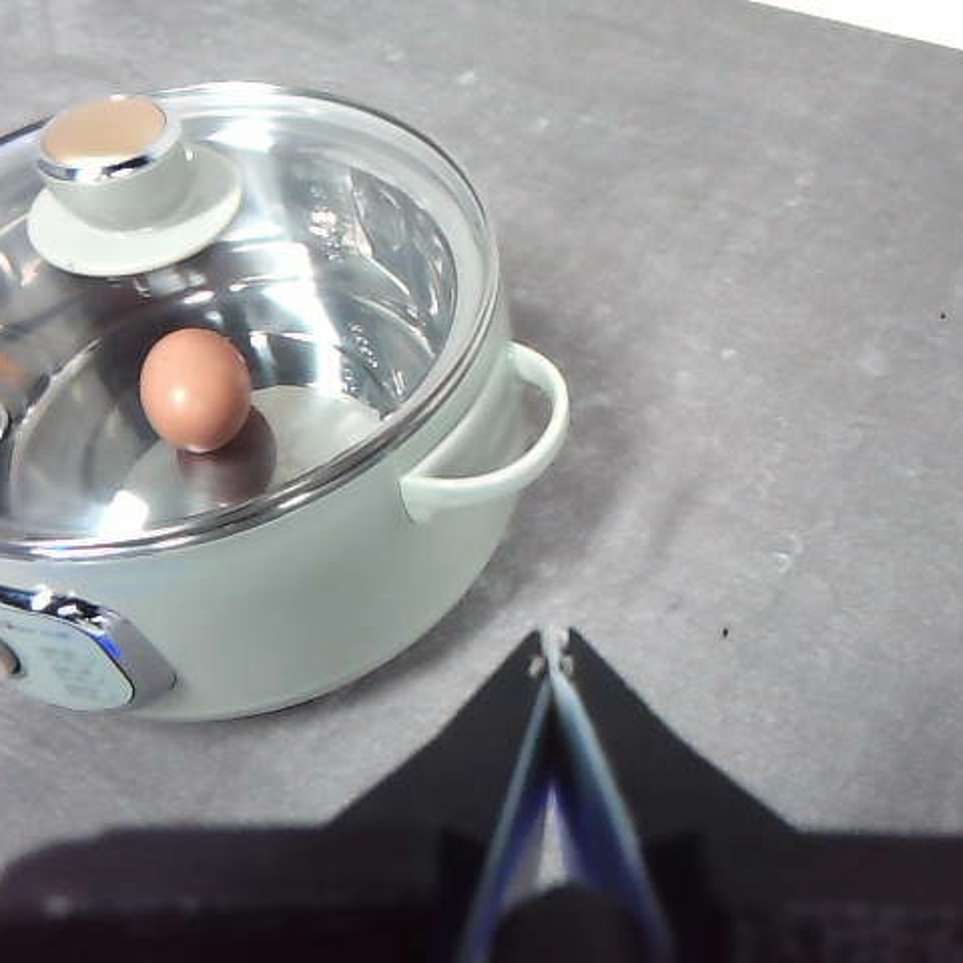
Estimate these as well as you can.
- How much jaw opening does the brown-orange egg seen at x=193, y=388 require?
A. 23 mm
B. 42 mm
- B
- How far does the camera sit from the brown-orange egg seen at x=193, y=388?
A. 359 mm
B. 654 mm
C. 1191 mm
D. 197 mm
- A
